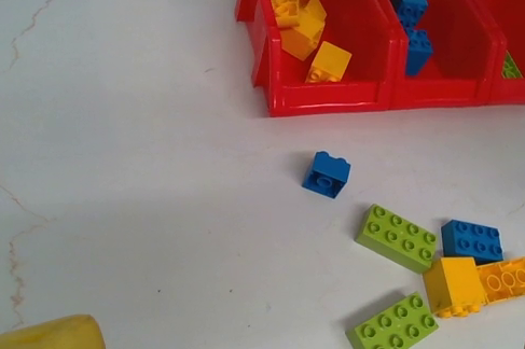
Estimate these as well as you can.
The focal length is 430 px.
(1) Suppose the yellow lego @ (453, 285) leans over sideways onto the small blue brick @ (326, 178). Which side of the yellow lego @ (453, 285) should be propped, right or left, camera's view?
Solution: left
(2) If the gripper were lined up over the small blue brick @ (326, 178) but meant to reach the yellow lego @ (453, 285), which way should it shift in the image, right or left?
Solution: right
(3) If a waterline drawn on the image rose steadily from its bottom edge, which of the green lego @ (386, 335) or the small blue brick @ (326, 178) would it reach first?
Solution: the green lego
(4) If the gripper is at the image centre, which way, left or right, must it move in the image to reach the green lego @ (386, 335)?
Solution: right
